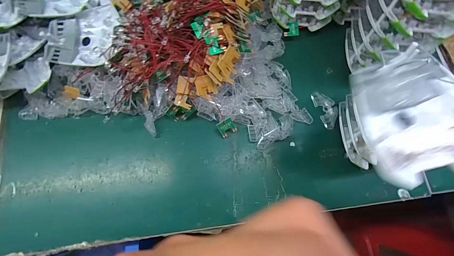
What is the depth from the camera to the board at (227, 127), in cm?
36.7
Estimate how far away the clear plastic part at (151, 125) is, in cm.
35.9
